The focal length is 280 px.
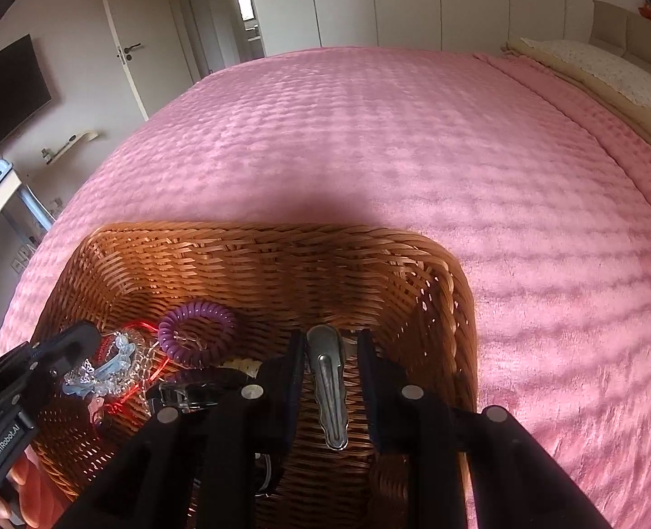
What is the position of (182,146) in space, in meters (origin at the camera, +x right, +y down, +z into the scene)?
(-0.237, -0.196, 0.390)

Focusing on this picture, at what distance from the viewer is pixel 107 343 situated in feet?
0.52

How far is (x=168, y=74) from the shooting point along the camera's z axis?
1.69 m

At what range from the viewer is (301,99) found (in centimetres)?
43.7

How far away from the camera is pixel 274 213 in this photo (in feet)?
0.80

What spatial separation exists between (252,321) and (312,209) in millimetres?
113

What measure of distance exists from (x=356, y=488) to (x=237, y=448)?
9.4 cm

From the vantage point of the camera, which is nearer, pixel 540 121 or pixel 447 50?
pixel 540 121

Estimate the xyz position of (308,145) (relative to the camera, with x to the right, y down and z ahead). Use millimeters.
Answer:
(-21, -142, 314)

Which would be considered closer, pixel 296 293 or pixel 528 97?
pixel 296 293

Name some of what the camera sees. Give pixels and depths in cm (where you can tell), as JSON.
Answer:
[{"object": "brown wicker basket", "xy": [252, 254], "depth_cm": 15.6}, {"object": "TV", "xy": [2, 95]}, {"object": "silver metal hair clip", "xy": [328, 385], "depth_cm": 11.0}, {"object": "purple coil hair tie", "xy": [197, 324]}]

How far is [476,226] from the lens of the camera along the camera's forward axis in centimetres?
20.8

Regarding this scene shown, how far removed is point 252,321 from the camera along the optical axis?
172mm

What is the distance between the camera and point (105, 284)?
0.627ft

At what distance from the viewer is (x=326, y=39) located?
1.32 m

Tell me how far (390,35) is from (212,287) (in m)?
1.85

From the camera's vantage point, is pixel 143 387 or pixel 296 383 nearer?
pixel 296 383

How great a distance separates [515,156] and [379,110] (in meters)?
0.21
